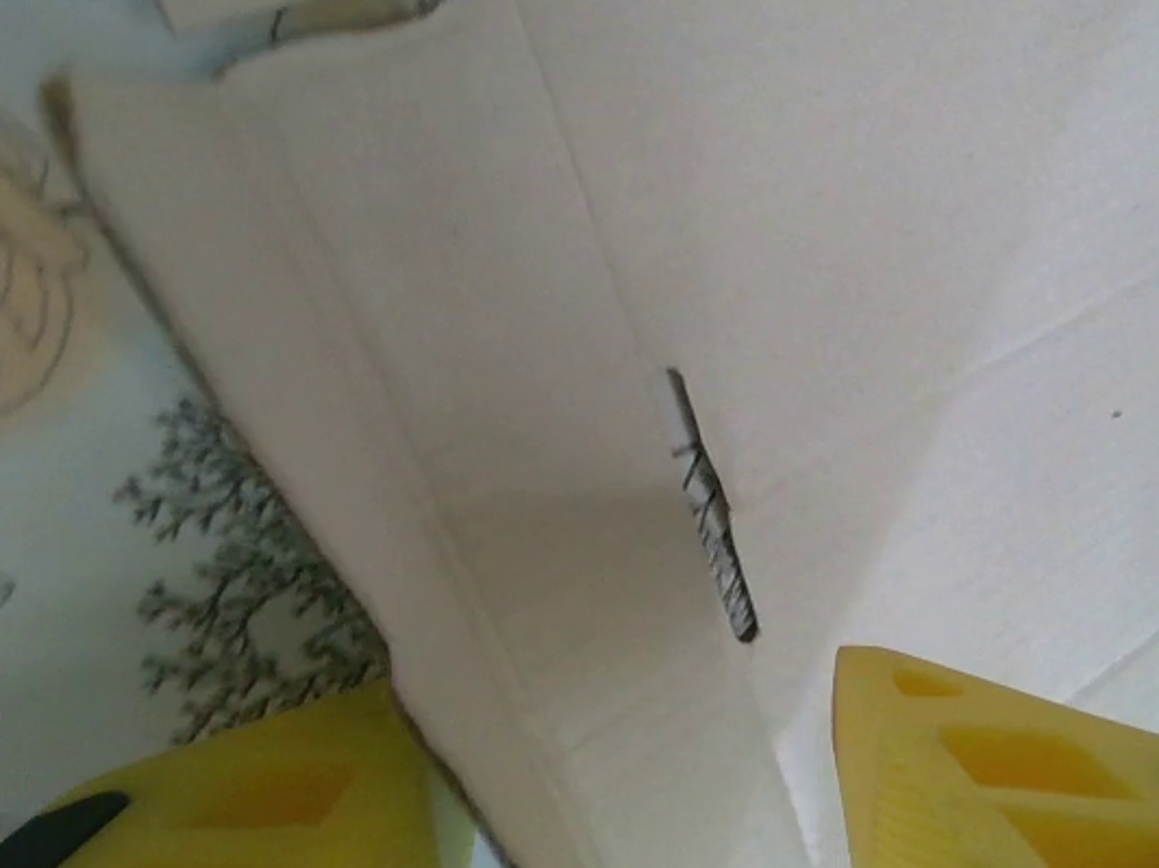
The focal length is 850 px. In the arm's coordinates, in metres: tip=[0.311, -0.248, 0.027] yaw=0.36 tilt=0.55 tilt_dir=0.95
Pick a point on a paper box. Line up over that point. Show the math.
Paper box: at (590, 577)
Going straight down, the gripper lands at: (584, 622)
Gap right in the picture ≈ 0.000 m
Gap up in the picture ≈ 0.006 m
Picture right, in the arm's axes = (cos(yaw), sin(yaw)) = (cos(0.36), sin(0.36)) = (0.936, 0.352)
Picture up, in the arm's axes = (-sin(yaw), cos(yaw)) = (-0.352, 0.936)
Move = gap right * picture right + gap up * picture up = 0.000 * (0.936, 0.352) + 0.006 * (-0.352, 0.936) = (-0.002, 0.006) m
Target = tip + move = (0.311, -0.248) + (-0.002, 0.006) = (0.309, -0.242) m
Length of the move = sqrt((-0.002)^2 + 0.006^2) = 0.006 m
Already lined up (within 0.02 m)? 0.006 < 0.02, so yes
